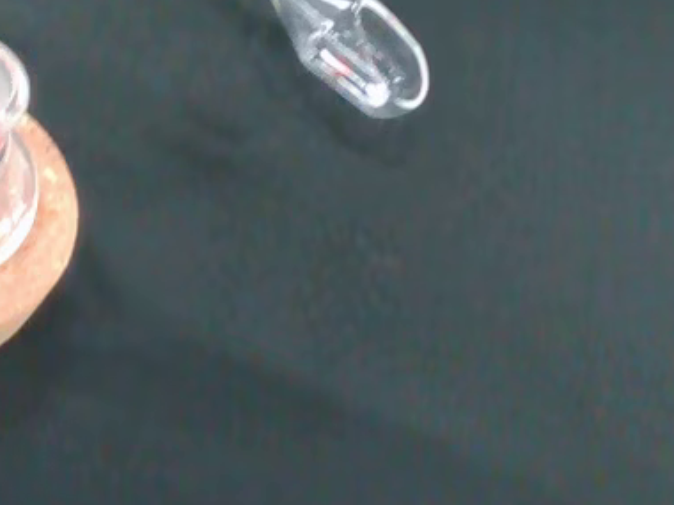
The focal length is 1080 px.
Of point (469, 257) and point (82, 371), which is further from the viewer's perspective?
point (469, 257)

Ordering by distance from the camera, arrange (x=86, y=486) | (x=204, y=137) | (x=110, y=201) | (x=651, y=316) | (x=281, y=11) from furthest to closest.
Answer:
(x=651, y=316) > (x=281, y=11) > (x=204, y=137) > (x=110, y=201) > (x=86, y=486)

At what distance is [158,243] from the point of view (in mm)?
357

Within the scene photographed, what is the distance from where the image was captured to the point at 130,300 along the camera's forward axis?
0.344 metres

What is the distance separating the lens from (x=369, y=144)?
425mm

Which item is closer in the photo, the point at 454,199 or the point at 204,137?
the point at 204,137

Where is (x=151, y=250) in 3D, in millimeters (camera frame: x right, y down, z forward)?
(-61, -1, 355)

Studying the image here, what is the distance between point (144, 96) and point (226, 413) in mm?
115

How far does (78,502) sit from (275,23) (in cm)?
20.3

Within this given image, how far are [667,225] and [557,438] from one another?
5.42 inches

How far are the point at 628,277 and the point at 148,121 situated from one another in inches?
8.82

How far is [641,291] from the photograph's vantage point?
1.561 feet

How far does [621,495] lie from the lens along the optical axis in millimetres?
422

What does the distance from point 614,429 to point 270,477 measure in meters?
0.156

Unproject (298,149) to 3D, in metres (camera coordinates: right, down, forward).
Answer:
(-0.014, -0.039, 0.405)

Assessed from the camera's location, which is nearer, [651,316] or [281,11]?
[281,11]

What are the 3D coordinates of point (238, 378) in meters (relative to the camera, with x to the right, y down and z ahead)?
(-0.032, 0.041, 0.354)

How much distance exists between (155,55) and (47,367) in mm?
126

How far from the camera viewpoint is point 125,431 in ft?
1.070

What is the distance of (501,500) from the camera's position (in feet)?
1.284

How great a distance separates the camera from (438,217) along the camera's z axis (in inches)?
16.90

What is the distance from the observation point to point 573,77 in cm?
51.2

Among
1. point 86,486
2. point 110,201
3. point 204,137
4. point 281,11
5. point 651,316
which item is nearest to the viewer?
point 86,486
